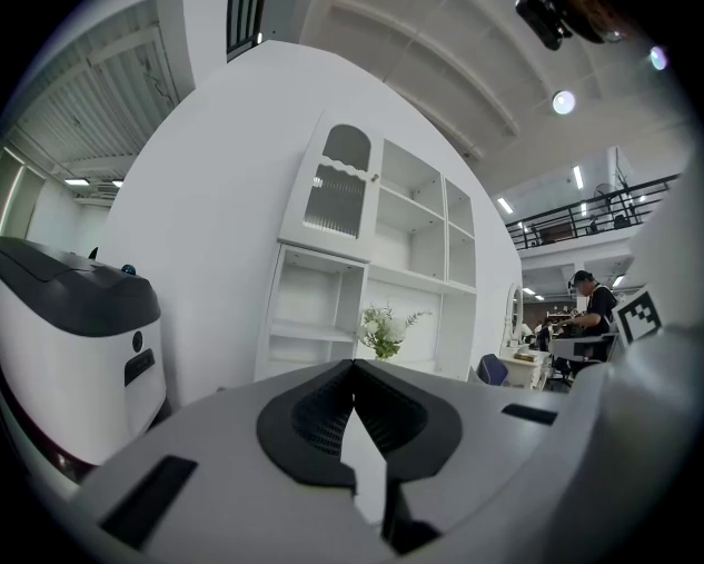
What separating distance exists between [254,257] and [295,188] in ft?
1.117

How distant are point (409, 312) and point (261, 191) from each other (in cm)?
97.5

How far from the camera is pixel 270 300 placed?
43.4 cm

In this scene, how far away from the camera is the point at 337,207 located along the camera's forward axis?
517mm

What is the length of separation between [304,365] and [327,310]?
0.262 m

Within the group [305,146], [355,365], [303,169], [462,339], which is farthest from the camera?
[462,339]

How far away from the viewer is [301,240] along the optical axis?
0.463 metres

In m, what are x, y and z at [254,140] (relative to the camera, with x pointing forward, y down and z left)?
(0.643, -0.732, 0.506)

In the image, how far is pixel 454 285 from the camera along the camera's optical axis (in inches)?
29.03

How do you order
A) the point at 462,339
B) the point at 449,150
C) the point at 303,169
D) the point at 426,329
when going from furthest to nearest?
1. the point at 449,150
2. the point at 426,329
3. the point at 462,339
4. the point at 303,169

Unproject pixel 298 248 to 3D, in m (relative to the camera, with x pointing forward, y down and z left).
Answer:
(0.472, -0.097, 0.155)

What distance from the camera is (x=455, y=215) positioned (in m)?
1.002

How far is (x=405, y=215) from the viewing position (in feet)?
2.549

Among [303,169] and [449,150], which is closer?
[303,169]

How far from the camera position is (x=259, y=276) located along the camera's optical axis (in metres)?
0.640

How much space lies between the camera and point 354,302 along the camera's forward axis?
0.578m

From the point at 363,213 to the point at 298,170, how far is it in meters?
0.257

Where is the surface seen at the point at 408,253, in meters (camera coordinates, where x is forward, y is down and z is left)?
(0.948, -0.169, -0.331)

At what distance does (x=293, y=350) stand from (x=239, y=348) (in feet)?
0.729

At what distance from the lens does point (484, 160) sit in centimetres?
364.8

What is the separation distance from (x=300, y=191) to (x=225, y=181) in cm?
46.9
